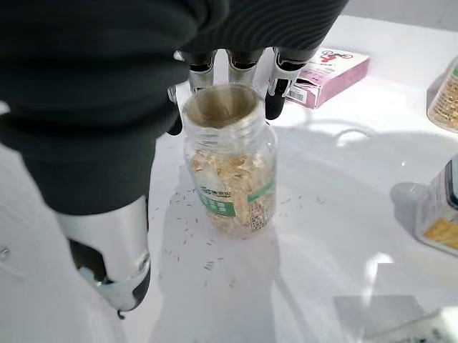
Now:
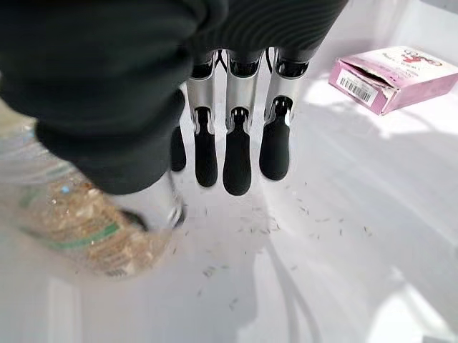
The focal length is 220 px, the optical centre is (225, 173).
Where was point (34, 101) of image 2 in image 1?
on the gripper
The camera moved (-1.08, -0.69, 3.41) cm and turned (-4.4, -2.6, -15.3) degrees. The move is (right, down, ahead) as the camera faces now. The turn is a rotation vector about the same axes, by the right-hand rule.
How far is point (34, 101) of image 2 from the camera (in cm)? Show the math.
In image 1: it moves with the camera, so can't triangulate
Estimated depth ~ 3.3 cm
